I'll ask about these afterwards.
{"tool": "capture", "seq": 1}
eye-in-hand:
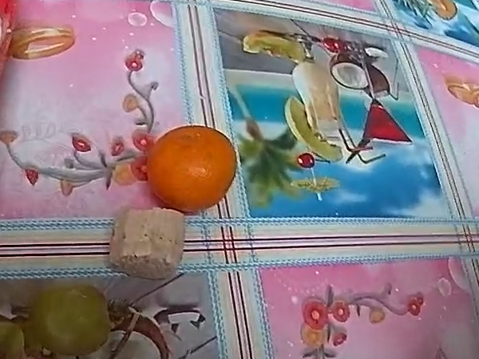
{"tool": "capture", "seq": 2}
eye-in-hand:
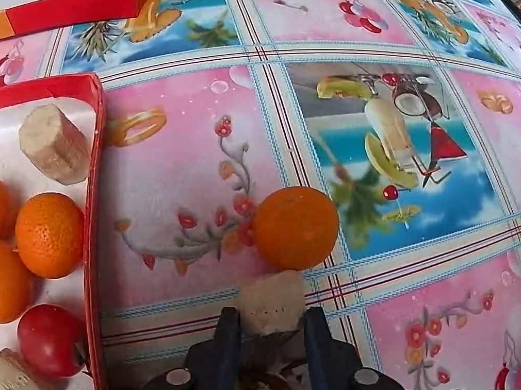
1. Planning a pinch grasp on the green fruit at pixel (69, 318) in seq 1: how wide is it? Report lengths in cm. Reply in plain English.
The physical width of the green fruit at pixel (69, 318) in seq 1 comes out to 2.8 cm.
